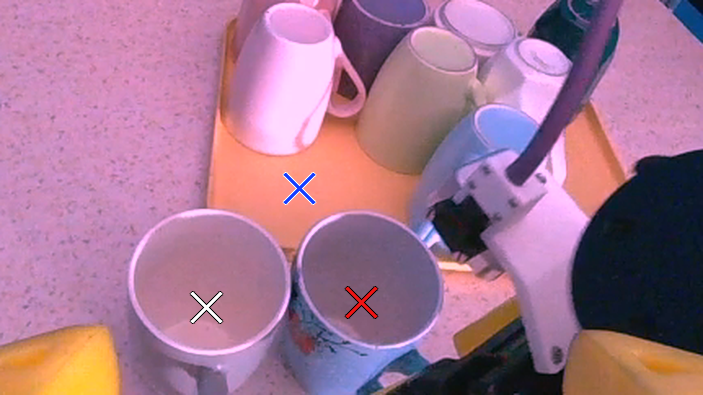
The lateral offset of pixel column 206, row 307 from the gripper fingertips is 8cm left.
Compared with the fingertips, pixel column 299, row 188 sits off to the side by 3cm left.
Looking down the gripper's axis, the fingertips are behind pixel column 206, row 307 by 23cm.
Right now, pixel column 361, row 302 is 32cm from the gripper tips.
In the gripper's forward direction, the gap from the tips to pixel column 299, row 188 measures 35cm.
